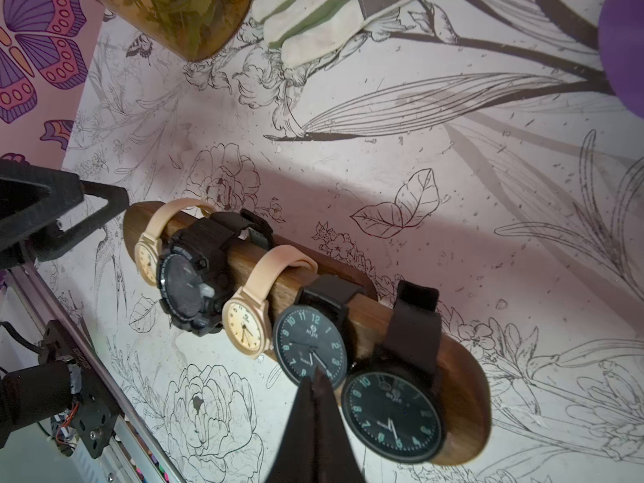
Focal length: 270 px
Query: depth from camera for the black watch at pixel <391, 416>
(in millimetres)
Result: 109
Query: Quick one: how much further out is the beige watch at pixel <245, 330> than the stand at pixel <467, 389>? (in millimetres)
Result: 41
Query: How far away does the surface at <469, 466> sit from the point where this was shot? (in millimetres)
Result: 177
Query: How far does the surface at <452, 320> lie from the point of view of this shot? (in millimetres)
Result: 185
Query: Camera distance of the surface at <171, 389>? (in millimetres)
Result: 295
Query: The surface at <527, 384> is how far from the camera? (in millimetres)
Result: 167
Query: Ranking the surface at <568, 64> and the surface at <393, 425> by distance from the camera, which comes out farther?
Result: surface at <568, 64>
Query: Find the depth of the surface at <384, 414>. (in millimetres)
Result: 110
